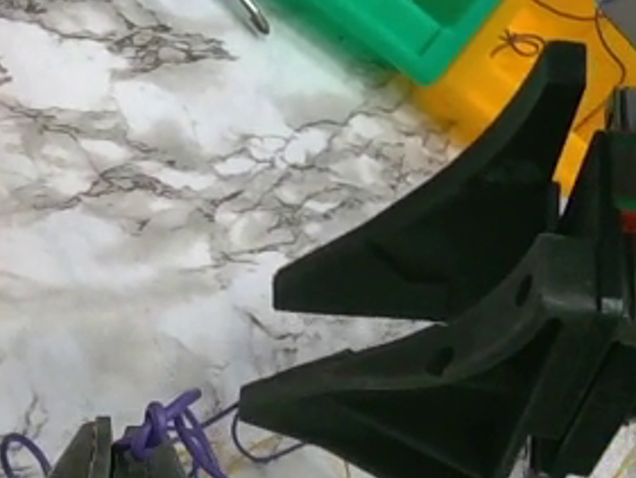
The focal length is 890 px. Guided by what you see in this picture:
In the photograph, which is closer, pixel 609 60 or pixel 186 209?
pixel 186 209

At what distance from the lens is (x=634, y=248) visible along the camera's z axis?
213 mm

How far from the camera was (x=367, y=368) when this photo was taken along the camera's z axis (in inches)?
9.80

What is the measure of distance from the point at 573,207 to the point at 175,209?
0.608 feet

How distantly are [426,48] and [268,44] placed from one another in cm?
8.0

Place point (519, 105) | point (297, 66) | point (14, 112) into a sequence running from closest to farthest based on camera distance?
point (519, 105) → point (14, 112) → point (297, 66)

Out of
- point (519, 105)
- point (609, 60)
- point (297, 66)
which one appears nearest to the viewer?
point (519, 105)

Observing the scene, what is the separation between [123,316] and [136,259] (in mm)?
27

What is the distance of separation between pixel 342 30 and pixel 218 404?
227 mm

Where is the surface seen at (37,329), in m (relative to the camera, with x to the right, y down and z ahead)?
(-0.103, 0.033, 0.316)

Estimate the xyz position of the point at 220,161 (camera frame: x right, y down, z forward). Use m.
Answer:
(-0.045, -0.035, 0.408)

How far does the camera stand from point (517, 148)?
0.842 ft

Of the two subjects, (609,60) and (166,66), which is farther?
(609,60)

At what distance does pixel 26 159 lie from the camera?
342 mm

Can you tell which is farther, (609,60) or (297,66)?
(609,60)

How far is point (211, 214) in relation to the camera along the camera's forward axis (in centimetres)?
39.2

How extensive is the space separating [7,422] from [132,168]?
0.414ft

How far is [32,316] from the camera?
12.48 inches

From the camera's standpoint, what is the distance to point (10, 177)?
0.334 metres

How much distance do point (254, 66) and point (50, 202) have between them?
0.146 meters

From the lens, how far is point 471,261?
0.287 metres

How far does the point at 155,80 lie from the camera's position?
402mm

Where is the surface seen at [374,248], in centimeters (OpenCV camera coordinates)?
(1.7, 0.3, 28.8)
